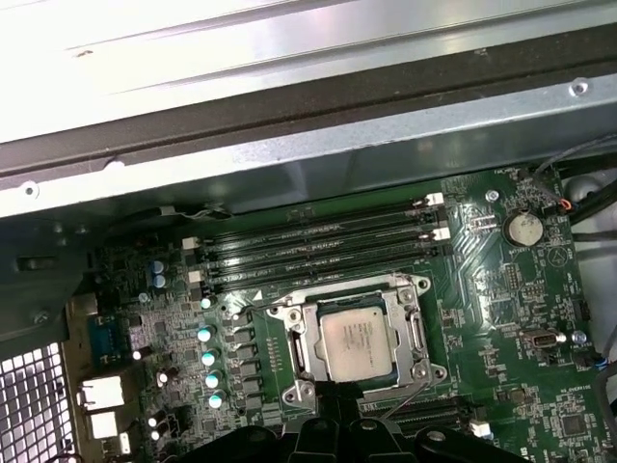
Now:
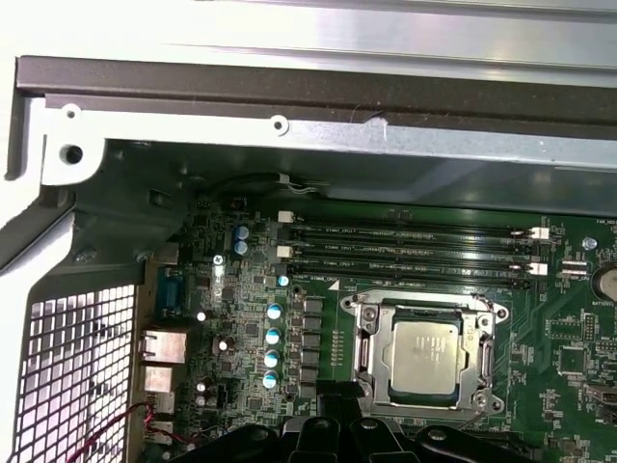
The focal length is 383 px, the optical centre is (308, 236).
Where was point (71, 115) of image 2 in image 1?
out of view
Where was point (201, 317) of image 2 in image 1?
[137, 356]
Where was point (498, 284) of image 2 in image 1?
[413, 256]
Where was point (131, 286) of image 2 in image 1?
[54, 345]
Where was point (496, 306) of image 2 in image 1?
[415, 278]
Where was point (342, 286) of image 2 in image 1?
[265, 295]
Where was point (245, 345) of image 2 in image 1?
[188, 372]
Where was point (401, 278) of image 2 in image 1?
[317, 273]
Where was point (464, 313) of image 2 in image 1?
[384, 293]
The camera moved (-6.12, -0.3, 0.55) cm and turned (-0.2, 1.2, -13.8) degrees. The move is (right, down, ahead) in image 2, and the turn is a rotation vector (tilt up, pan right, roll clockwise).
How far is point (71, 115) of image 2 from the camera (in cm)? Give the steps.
Same point in image 1: out of view, so can't triangulate
Estimated depth ≈ 9.1 cm
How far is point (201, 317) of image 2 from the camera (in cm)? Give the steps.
Same point in image 1: (137, 356)
Lens distortion: small
Corrected for the turn = (137, 356) rotated by (0.2, -1.2, 13.8) degrees = (104, 310)
Disparity in x = 104 - 201 = -97 px
Pixels from centre = 104 - 308 = -204 px
Depth = (focal length · move right - pixels from centre · move ahead) / disparity = (383 · (-6.12) - (-204) · 0.55) / (-97) = (-2343.96 - (-112.2)) / (-97) = -2231.76 / (-97) = 23.0 cm
